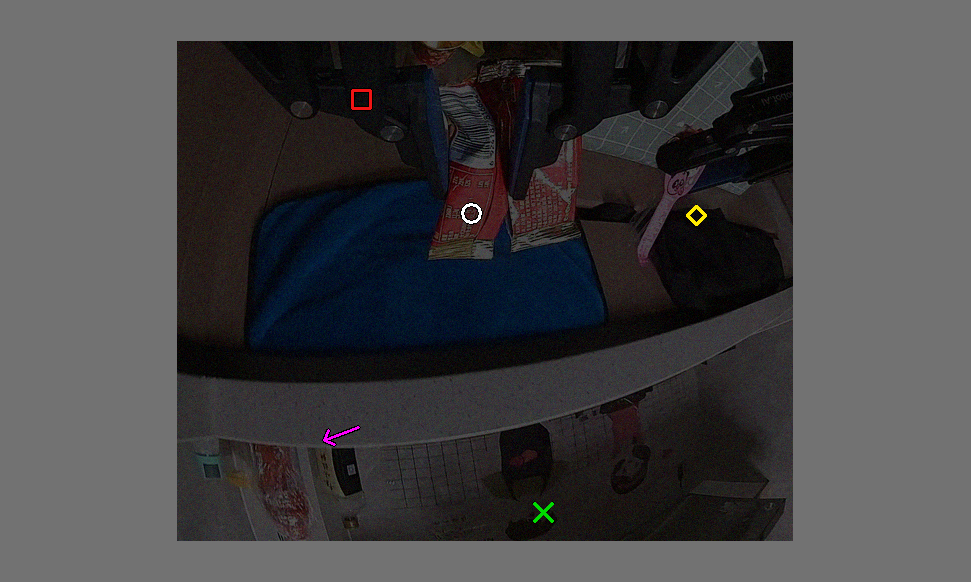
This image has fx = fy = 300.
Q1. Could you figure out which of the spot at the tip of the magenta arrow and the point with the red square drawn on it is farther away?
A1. the spot at the tip of the magenta arrow

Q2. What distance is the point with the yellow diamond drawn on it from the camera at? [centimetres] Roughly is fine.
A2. 43 cm

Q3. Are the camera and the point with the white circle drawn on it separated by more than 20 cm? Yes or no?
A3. no

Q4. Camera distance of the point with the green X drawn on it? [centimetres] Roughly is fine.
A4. 75 cm

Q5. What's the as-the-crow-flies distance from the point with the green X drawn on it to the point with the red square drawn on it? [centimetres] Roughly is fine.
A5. 103 cm

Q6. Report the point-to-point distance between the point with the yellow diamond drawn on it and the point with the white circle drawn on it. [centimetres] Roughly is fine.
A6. 50 cm

